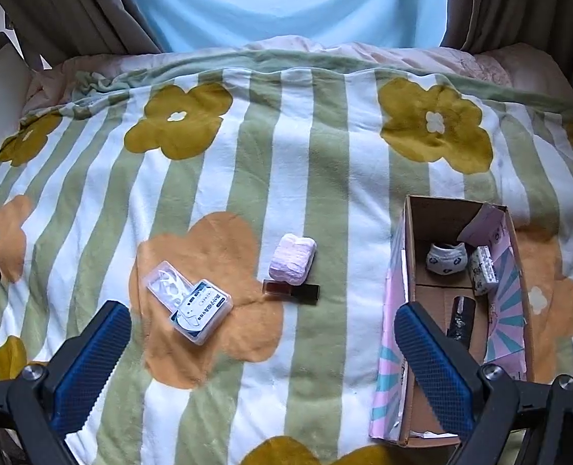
how far away is the point at (396,207) from the camera in this shot
(Unit: cm)
48.6 cm

Need the closer of the small white packet near (483,270) and the striped blanket near (312,153) to the camera.
the small white packet

Range to the small dark bottle near (292,291), in cm?
44.8 cm

